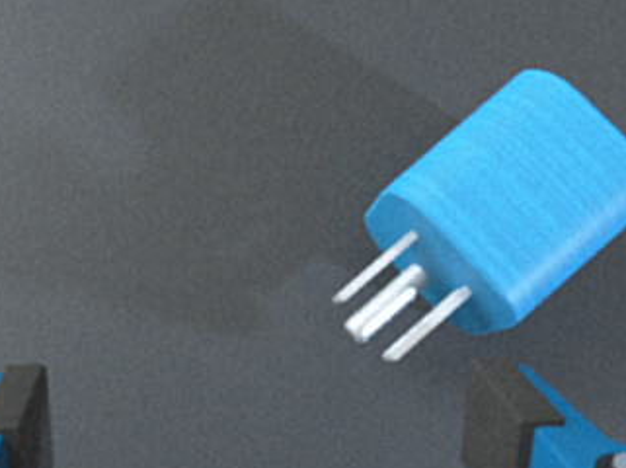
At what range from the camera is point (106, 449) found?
5.76 inches

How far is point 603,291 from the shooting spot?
16.3 cm

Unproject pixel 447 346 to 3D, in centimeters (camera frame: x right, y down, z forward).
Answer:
(2.6, 2.2, 15.7)

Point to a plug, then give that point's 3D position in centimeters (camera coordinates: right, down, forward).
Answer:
(502, 211), at (2.9, -0.3, 12.7)

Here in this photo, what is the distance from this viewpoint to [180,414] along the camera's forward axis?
0.149m

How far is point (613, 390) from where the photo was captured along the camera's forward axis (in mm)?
159

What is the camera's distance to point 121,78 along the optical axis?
0.162 metres

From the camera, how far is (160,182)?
158 mm

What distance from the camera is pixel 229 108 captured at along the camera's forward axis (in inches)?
6.41

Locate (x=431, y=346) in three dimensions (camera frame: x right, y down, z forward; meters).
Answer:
(0.023, 0.022, 0.157)

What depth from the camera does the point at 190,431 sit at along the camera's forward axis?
0.488ft
